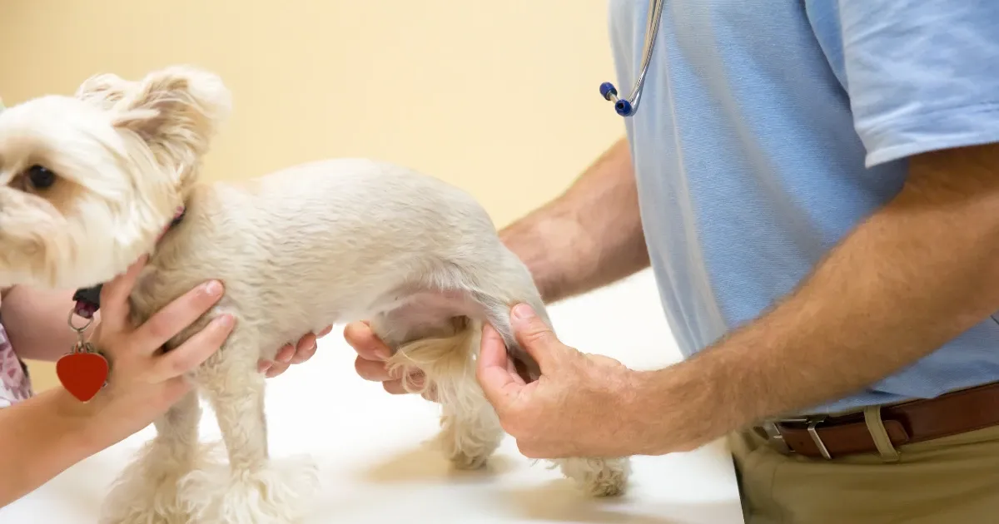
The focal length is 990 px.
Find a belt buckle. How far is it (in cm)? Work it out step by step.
Location: (809, 427)
Edges: (763, 428), (821, 437)
Size in pixels = sqrt((821 - 763)^2 + (437 - 428)^2) = 59 px
True size ≈ 3.8 cm
Distance from the camera = focal length * true size / size in pixels = 990 * 3.8 / 59 = 63.8 cm
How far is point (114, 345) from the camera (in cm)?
57.7
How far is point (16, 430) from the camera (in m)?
0.613
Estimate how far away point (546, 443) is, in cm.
59.1
